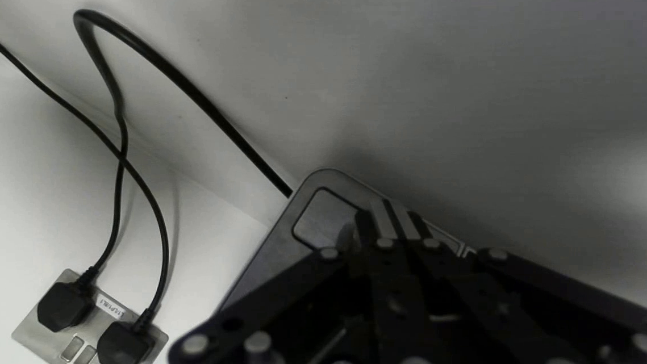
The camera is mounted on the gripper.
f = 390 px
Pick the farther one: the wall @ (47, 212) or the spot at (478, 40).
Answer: The wall @ (47, 212).
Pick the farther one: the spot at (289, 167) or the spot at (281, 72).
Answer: The spot at (289, 167).
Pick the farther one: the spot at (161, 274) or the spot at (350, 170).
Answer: The spot at (161, 274).
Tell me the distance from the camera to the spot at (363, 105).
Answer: 16.1 cm.
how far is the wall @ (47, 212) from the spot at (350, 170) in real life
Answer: 43.1 cm.
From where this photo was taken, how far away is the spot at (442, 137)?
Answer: 15.1 cm.
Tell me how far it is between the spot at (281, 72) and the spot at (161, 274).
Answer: 36.5 cm.
